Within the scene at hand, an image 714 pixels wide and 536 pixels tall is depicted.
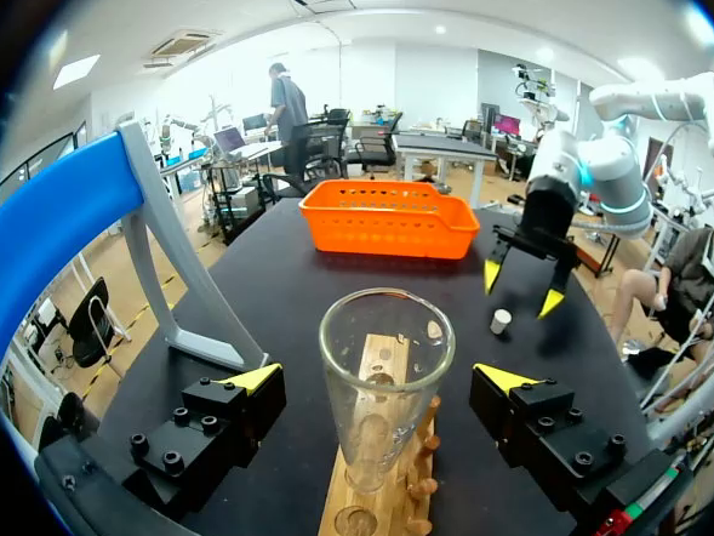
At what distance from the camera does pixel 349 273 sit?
1.296 feet

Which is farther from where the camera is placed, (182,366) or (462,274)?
(462,274)

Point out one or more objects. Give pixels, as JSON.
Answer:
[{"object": "clear glass test tube", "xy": [382, 385]}]

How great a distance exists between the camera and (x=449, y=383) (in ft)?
0.775

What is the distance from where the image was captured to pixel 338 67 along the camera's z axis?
12.725 feet

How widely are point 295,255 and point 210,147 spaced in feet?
8.176

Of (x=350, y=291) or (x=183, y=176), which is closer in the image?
(x=350, y=291)

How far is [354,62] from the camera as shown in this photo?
3.780 meters

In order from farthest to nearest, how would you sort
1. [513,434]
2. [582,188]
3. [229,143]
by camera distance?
[229,143], [582,188], [513,434]

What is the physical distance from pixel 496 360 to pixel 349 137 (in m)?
4.049

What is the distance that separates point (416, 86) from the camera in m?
3.870

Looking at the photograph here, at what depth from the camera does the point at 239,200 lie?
229.8 cm

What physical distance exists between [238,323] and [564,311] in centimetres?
43.9

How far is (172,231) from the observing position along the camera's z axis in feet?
0.530

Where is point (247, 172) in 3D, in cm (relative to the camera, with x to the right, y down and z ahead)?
(-145.2, -125.2, 302.1)

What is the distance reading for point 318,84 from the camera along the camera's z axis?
413.7 cm

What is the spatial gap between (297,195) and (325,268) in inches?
50.37

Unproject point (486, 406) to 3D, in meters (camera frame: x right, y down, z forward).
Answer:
(0.049, 0.053, 0.079)
